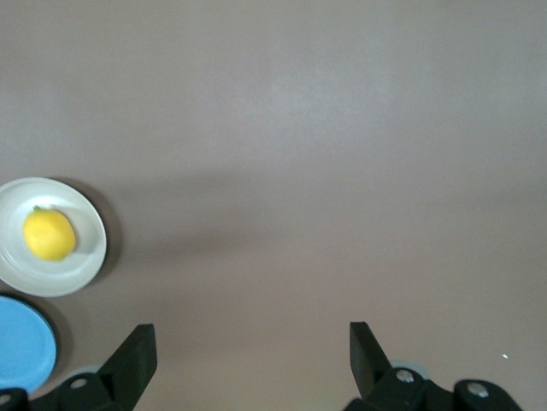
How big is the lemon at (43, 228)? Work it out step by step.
True span ≈ 8.2 cm
Endpoints: (31, 212), (65, 256)
Span in the image = √((65 - 31)² + (256 - 212)²) = 56 px
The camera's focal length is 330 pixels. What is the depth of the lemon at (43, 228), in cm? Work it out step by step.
Depth = focal length × true span / span in the image = 330 × 8.2 / 56 = 48.3 cm
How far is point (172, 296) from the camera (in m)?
0.598
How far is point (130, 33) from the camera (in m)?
0.506
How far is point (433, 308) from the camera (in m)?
0.635
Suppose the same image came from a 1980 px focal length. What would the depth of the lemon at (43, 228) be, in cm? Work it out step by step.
Depth = focal length × true span / span in the image = 1980 × 8.2 / 56 = 289.9 cm
